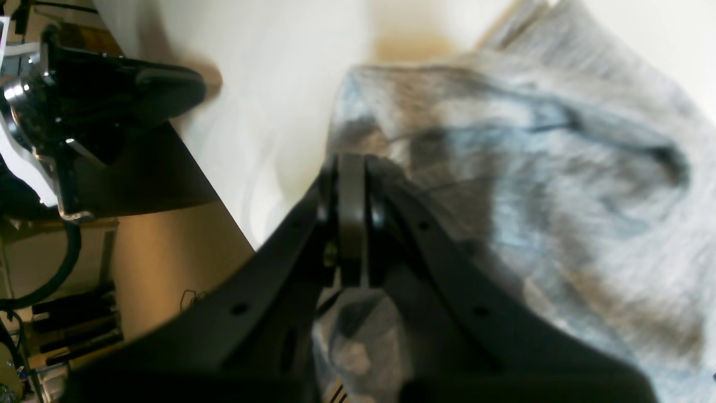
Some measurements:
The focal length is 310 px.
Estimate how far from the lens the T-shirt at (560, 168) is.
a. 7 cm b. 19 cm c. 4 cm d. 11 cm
d
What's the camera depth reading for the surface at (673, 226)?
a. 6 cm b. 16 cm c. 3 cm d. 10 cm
d
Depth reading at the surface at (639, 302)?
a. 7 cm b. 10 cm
b
